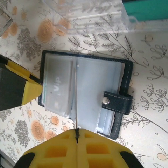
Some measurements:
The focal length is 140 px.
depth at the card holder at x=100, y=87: 18 cm
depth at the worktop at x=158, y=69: 15 cm
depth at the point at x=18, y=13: 28 cm
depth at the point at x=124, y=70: 17 cm
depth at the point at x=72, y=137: 8 cm
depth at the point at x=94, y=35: 19 cm
